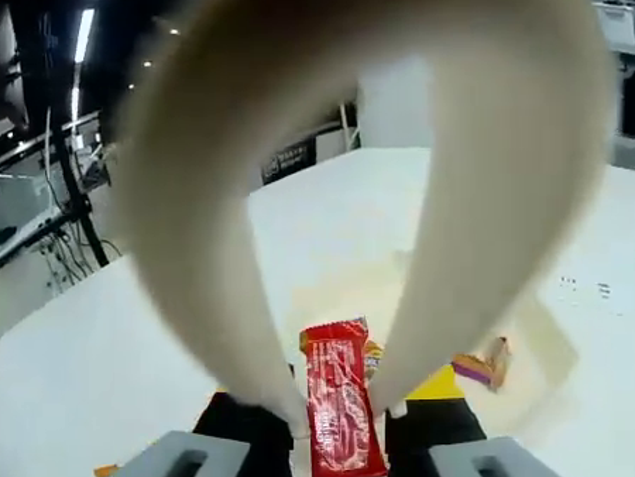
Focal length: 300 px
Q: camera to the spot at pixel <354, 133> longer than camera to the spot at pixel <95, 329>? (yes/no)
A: yes
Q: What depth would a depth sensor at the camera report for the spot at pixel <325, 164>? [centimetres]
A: about 88.6 cm
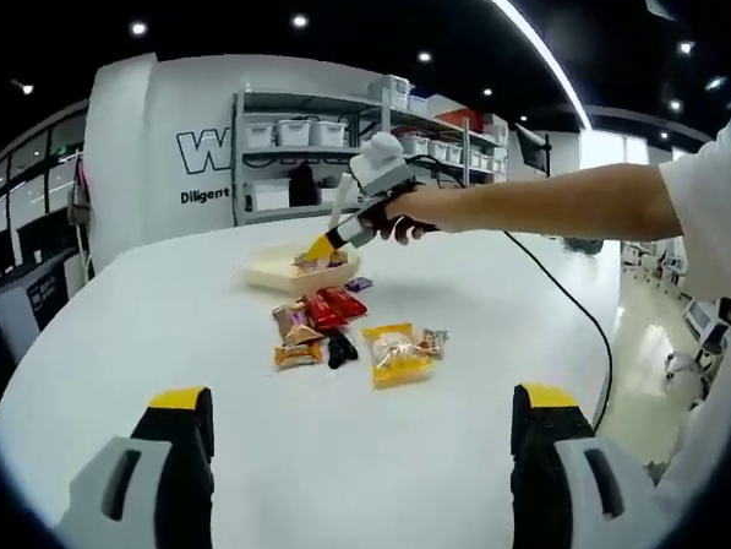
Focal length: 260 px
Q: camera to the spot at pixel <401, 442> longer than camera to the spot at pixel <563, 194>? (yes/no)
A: no
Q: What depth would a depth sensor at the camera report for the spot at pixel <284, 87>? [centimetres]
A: about 223.9 cm
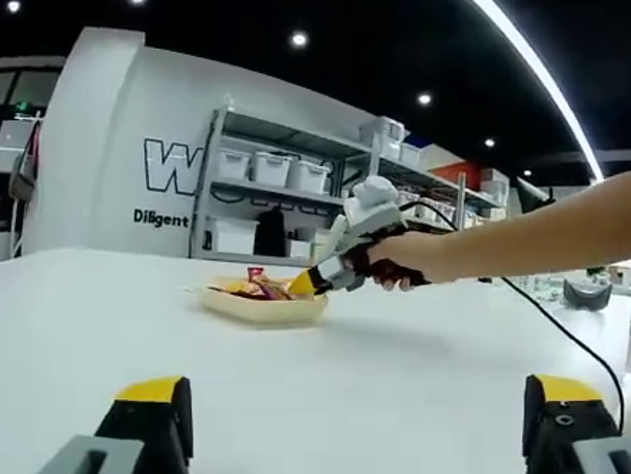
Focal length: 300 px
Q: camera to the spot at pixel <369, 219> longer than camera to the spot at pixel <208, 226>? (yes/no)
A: no
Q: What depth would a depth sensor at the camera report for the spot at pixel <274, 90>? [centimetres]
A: about 297.0 cm
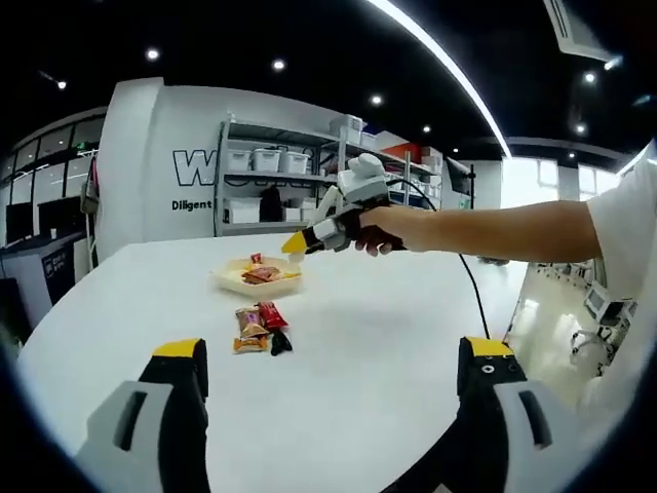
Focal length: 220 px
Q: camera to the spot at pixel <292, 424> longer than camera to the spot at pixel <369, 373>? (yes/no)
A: no
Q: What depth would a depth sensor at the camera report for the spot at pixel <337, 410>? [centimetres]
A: about 16.8 cm
